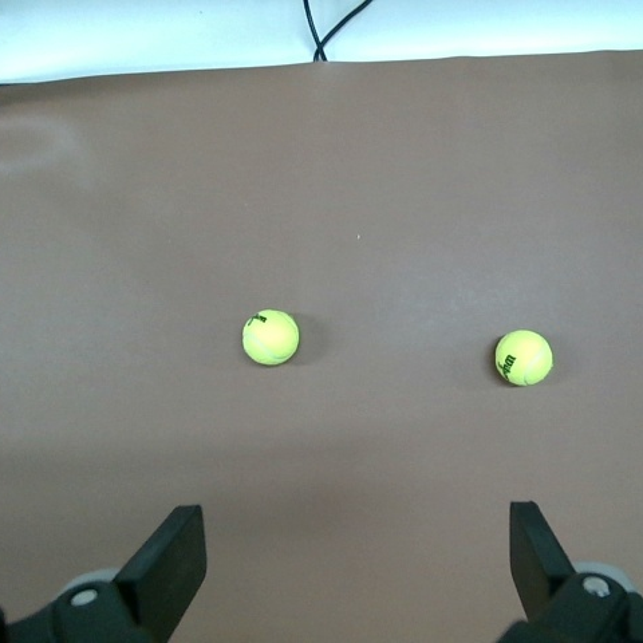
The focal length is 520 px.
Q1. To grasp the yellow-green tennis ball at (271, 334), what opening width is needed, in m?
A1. Maybe 0.065 m.

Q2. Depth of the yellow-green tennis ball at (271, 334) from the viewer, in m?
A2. Its depth is about 0.613 m.

